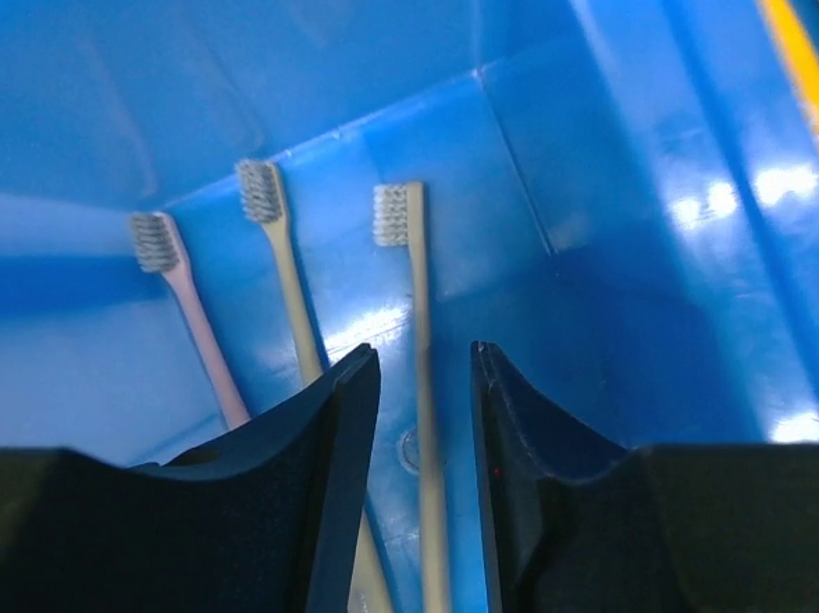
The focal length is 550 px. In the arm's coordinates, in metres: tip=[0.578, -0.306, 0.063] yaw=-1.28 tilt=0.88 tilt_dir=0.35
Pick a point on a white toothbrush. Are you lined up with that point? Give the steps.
White toothbrush: at (399, 217)
Going straight down, the gripper lands at: (432, 344)
Offset right in the picture: about -0.010 m
Offset up in the picture: about 0.041 m
Picture right, in the arm's axes = (cos(yaw), sin(yaw)) = (cos(-1.28), sin(-1.28)) = (0.287, -0.958)
Picture up, in the arm's axes = (-sin(yaw), cos(yaw)) = (0.958, 0.287)
Move = offset right * picture right + offset up * picture up = -0.010 * (0.287, -0.958) + 0.041 * (0.958, 0.287) = (0.036, 0.021) m
New position = tip + move = (0.578, -0.306) + (0.036, 0.021) = (0.614, -0.285) m
Length of the move = sqrt(0.036^2 + 0.021^2) = 0.042 m
Lined up (within 0.02 m)? 0.042 >= 0.02, so no
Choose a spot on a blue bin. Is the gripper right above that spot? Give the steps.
Blue bin: at (637, 230)
Going straight down, the gripper lands at: (432, 344)
Offset right in the picture: about 0.039 m
Offset up in the picture: about 0.026 m
Picture right, in the arm's axes = (cos(yaw), sin(yaw)) = (cos(-1.28), sin(-1.28)) = (0.287, -0.958)
Picture up, in the arm's axes = (-sin(yaw), cos(yaw)) = (0.958, 0.287)
Move = offset right * picture right + offset up * picture up = 0.039 * (0.287, -0.958) + 0.026 * (0.958, 0.287) = (0.036, -0.030) m
New position = tip + move = (0.578, -0.306) + (0.036, -0.030) = (0.614, -0.336) m
Length of the move = sqrt(0.036^2 + (-0.030)^2) = 0.047 m
Lined up (within 0.02 m)? 0.047 >= 0.02, so no
